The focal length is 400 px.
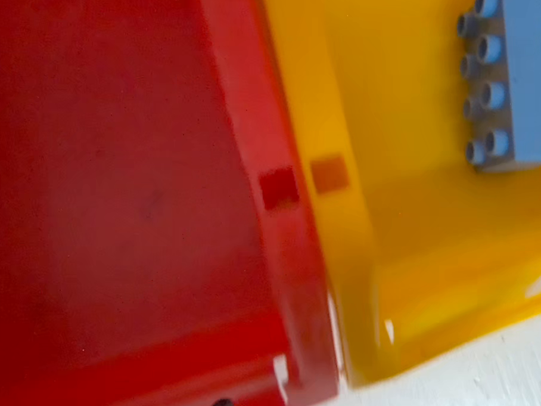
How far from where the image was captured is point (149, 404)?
11.0 cm

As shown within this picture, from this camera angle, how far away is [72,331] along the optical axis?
0.152m

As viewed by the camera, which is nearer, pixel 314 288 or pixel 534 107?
pixel 314 288

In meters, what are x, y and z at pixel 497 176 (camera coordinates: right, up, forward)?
(0.092, 0.010, 0.147)

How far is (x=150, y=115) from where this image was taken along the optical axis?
0.509ft

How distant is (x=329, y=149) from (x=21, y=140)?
0.393 feet

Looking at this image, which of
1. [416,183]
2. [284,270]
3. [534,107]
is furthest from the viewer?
[416,183]

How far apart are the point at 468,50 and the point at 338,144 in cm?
10.8

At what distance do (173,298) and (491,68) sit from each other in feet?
0.443

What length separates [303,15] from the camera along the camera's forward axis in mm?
78

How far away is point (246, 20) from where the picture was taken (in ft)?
0.255

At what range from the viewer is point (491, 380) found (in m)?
0.147

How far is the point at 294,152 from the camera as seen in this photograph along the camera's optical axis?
0.077 m

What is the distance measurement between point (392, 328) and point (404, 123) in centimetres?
8.0

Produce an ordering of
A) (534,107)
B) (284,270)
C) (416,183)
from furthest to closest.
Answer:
(416,183)
(534,107)
(284,270)

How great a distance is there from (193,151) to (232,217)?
1.01 inches

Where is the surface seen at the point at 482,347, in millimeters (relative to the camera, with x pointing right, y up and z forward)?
(86, -56, 148)

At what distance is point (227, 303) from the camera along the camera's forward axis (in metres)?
0.150

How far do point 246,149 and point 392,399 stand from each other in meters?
0.119

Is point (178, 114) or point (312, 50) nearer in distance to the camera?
point (312, 50)

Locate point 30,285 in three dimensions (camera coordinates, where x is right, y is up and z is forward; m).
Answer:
(-0.072, -0.024, 0.154)

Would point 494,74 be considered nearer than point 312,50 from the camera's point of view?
No

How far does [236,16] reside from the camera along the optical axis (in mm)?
78
